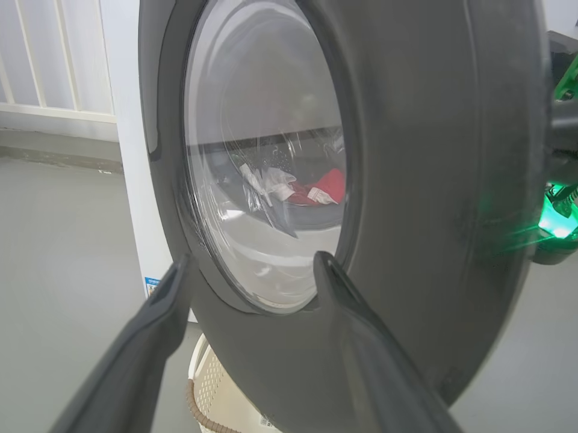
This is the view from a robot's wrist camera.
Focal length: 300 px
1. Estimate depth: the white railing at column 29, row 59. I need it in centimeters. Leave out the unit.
118.6
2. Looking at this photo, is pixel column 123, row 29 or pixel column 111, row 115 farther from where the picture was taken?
pixel column 111, row 115
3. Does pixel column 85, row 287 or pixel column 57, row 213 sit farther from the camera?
pixel column 57, row 213
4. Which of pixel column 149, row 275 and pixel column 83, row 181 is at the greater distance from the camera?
pixel column 83, row 181
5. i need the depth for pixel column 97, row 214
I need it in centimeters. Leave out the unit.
105.8
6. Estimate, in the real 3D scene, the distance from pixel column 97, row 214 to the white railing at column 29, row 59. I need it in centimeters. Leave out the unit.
81.0
